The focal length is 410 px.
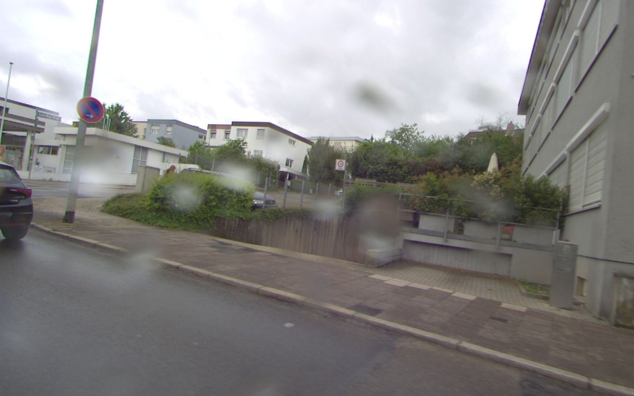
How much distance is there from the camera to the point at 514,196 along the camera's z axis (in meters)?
10.4

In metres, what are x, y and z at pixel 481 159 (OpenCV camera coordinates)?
(12.05, -2.67, 29.01)

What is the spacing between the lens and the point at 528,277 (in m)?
10.3

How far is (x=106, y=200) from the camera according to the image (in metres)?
16.2

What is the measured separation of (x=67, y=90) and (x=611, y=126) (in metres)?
11.4

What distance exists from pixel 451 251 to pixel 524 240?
195 centimetres

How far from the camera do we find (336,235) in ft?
68.6

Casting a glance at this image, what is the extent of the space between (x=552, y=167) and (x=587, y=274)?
6.17 metres

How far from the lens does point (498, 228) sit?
1070 cm

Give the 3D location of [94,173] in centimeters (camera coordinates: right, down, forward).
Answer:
(-1680, -175, 3211)

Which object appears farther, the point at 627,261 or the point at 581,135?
the point at 581,135

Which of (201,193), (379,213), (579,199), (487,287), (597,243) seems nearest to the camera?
(597,243)

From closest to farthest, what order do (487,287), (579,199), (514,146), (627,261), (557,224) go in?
(627,261)
(487,287)
(579,199)
(557,224)
(514,146)

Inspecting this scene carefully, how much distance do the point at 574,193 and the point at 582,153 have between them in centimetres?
106

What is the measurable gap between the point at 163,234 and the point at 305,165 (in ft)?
152

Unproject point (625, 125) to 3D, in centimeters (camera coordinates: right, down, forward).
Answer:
(520, -117, 653)

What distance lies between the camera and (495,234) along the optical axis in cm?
1072

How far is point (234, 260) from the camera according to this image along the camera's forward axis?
8135 millimetres

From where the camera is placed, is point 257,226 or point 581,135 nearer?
point 581,135

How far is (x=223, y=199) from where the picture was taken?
1417 cm

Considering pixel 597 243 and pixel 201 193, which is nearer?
pixel 597 243

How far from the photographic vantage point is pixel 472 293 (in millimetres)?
7579

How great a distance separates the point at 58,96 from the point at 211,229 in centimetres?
543
